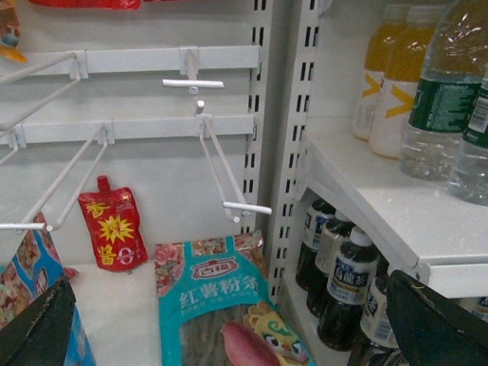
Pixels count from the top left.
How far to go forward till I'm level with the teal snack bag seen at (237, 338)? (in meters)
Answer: 0.269 m along the approach axis.
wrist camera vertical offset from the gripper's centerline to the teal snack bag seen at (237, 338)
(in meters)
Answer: Jog 0.326 m down.
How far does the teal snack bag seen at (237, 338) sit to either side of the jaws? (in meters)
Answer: Around 0.053 m right.
